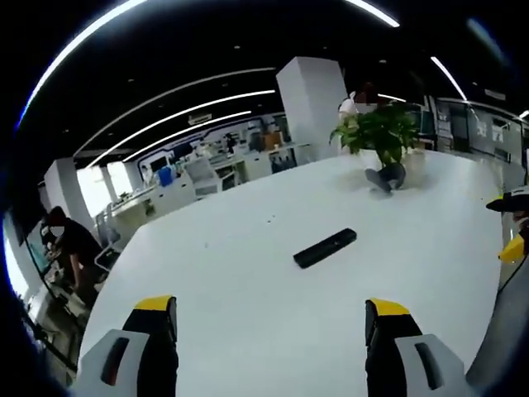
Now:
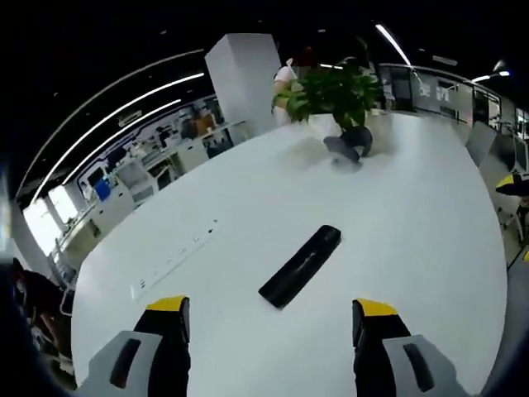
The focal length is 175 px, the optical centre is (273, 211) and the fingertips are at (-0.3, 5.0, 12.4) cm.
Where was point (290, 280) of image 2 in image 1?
[314, 256]
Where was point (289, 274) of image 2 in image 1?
[316, 251]
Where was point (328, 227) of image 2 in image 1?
[350, 230]
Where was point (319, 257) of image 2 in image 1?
[338, 246]
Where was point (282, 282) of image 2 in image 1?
[308, 256]
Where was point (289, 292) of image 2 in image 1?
[312, 261]
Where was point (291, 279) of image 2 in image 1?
[315, 255]
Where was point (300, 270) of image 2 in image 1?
[323, 250]
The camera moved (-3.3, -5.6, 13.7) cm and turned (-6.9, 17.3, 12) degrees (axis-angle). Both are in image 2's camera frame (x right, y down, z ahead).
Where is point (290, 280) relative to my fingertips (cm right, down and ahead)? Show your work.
Same point in image 1: (314, 256)
Lens distortion: too large to triangulate
Depth by eye ≈ 22.3 cm
Right of the camera ≈ 2.3 cm
Down from the camera ≈ 9.3 cm
From the fingertips = (right, down, depth) - fingertips = (2.3, 9.3, 22.3) - (-0.3, 5.0, 12.4) = (2.6, 4.3, 9.9) cm
Between the fingers? no
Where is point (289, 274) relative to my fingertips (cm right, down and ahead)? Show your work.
Same point in image 1: (316, 251)
Lens distortion: small
Corrected for the turn = (316, 251) rotated by (6.9, -17.3, -12) degrees = (267, 225)
Parallax in y = 225 - 274 = -49 px
Pixels from centre = 225 - 211 = 14 px
Depth = (focal length · move down - pixels from centre · move ahead) / parallax = (175 · (-5.6) - 14 · 13.7) / (-49) = (-980 - 191.8) / (-49) = -1171.8 / (-49) = 23.9 cm
Right of the camera ≈ 2.3 cm
Down from the camera ≈ 8.9 cm
From the fingertips = (right, down, depth) - fingertips = (2.3, 8.9, 23.9) - (-0.3, 5.0, 12.4) = (2.6, 3.9, 11.5) cm
Between the fingers? no
